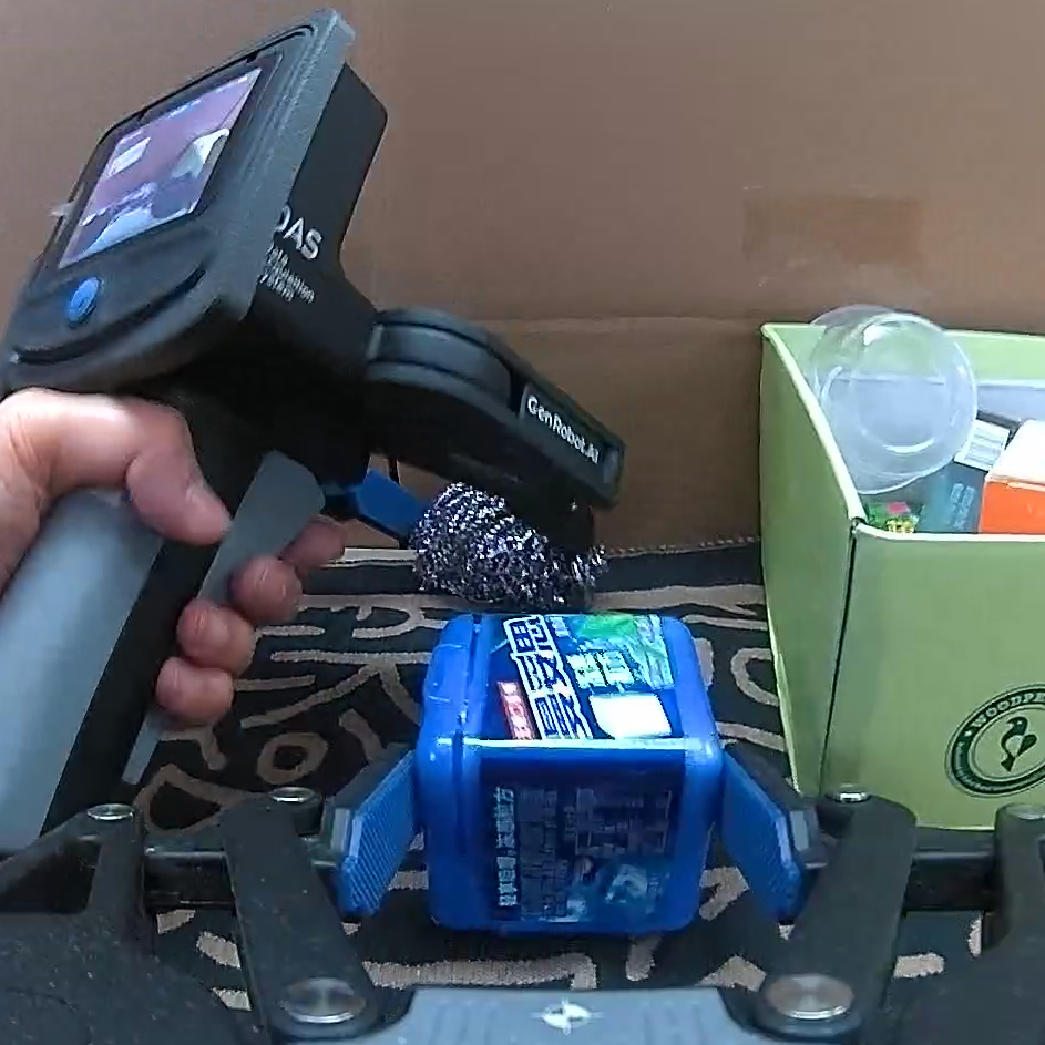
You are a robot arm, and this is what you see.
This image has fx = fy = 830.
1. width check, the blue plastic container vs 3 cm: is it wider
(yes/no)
yes
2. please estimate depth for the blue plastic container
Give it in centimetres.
12.0 cm
